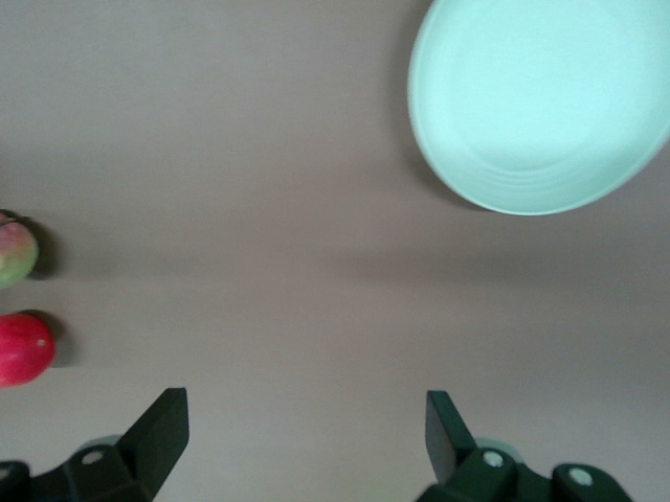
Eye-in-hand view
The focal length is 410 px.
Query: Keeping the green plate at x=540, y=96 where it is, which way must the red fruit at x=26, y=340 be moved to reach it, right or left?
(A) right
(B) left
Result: (A)
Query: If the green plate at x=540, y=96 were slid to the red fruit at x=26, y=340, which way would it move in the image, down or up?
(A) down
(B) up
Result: (A)
